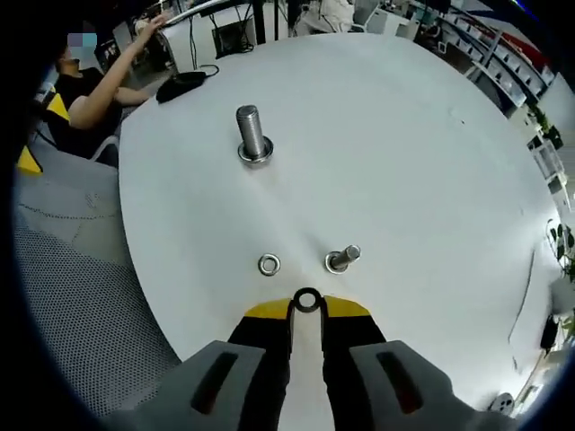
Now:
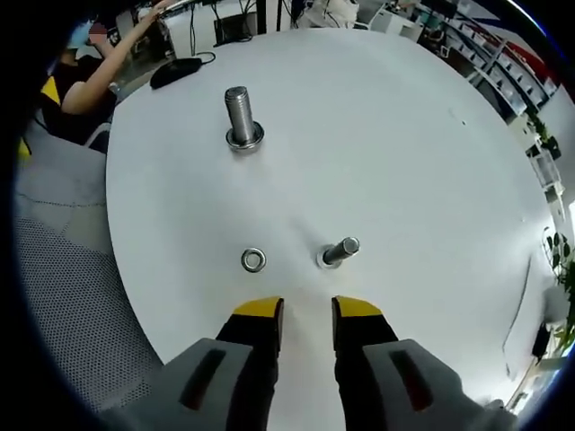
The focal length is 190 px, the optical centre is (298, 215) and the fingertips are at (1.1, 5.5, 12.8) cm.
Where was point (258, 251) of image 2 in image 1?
[273, 256]
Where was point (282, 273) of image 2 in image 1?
[294, 277]
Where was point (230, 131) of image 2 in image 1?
[241, 146]
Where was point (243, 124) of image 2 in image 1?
[253, 140]
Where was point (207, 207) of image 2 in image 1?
[222, 218]
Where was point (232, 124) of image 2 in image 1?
[243, 139]
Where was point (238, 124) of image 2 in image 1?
[249, 139]
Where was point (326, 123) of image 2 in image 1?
[329, 133]
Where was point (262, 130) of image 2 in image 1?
[272, 144]
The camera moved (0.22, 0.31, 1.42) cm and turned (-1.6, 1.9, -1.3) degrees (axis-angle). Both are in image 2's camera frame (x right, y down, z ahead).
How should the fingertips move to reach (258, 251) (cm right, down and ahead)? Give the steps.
In image 1: (273, 256)
Lens distortion: small
Without the rotation = (273, 256) rotated by (1.6, -1.9, 1.3) degrees = (266, 250)
Parallax in x = 266 - 258 = 8 px, too small to triangulate
Estimated depth ≈ 14.3 cm
Right of the camera ≈ -3.2 cm
Down from the camera ≈ 2.8 cm
Offset = (right, down, depth) - fingertips = (-3.2, 2.8, 14.3) - (1.1, 5.5, 12.8) = (-4.3, -2.7, 1.5) cm
Between the fingers? no
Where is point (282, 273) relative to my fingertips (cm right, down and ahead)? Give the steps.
In image 1: (294, 277)
Lens distortion: small
Without the rotation = (294, 277) rotated by (1.6, -1.9, 1.3) degrees = (286, 271)
Parallax in x = 286 - 282 = 4 px, too small to triangulate
Estimated depth ≈ 13.8 cm
Right of the camera ≈ -1.2 cm
Down from the camera ≈ 4.4 cm
Offset = (right, down, depth) - fingertips = (-1.2, 4.4, 13.8) - (1.1, 5.5, 12.8) = (-2.3, -1.1, 1.0) cm
Between the fingers? maybe
